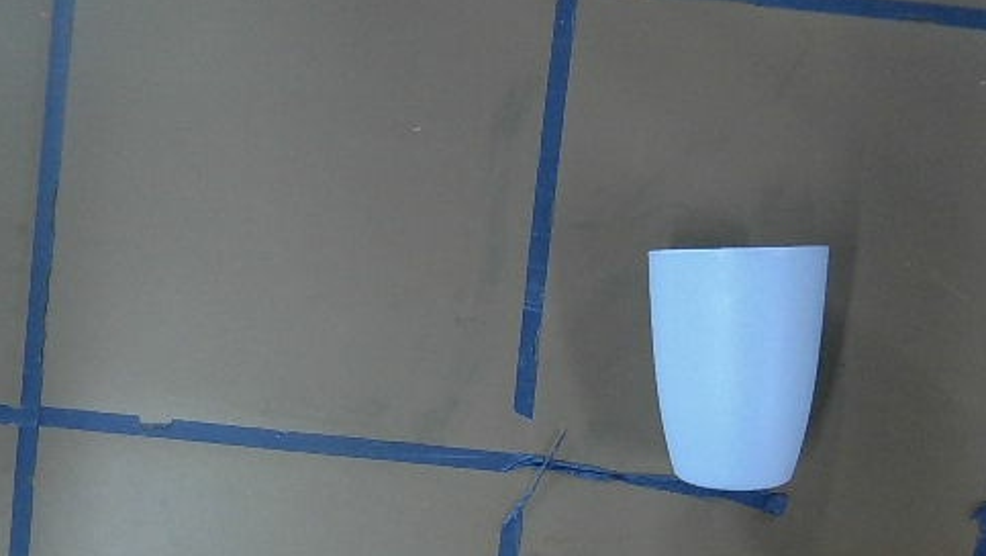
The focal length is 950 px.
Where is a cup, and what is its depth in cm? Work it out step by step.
Location: (735, 309)
Opposite edges: (738, 248), (738, 489)
Size in pixels = 489 - 248 = 241 px
Real size ≈ 10.5 cm
Distance from the camera = focal length * real size / size in pixels = 950 * 10.5 / 241 = 41.4 cm
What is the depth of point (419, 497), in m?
0.47
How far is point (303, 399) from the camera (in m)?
0.47
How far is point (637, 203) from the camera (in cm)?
46.3
